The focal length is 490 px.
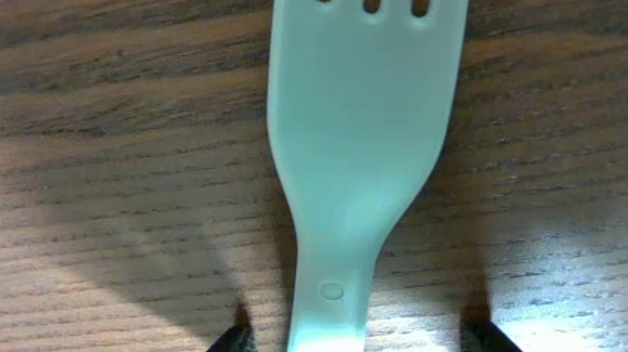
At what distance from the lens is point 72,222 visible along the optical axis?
0.096 meters

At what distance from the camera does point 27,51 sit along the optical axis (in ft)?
0.266

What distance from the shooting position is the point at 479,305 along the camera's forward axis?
8.9cm

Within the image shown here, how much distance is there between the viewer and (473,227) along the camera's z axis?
0.082 m

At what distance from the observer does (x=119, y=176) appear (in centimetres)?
8.9

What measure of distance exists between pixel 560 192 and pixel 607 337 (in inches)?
1.42

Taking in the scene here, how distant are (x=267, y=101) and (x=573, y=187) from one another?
0.170 feet

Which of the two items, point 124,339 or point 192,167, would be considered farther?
point 124,339

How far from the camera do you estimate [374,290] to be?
0.301 feet

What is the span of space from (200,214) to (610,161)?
0.071 m

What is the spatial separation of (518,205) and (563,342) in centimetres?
3.4

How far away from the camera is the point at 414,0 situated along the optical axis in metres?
0.065

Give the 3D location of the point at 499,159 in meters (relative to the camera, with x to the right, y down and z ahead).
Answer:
(0.030, -0.003, 0.075)

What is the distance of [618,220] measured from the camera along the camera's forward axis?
0.076 m

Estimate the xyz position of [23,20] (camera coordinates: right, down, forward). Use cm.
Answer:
(-4.4, -2.4, 7.9)

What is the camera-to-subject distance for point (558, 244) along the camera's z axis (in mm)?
80

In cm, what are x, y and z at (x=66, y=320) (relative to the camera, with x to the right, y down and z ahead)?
(-5.2, 3.1, 10.9)

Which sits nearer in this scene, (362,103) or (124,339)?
(362,103)

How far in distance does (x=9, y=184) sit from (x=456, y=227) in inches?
3.17
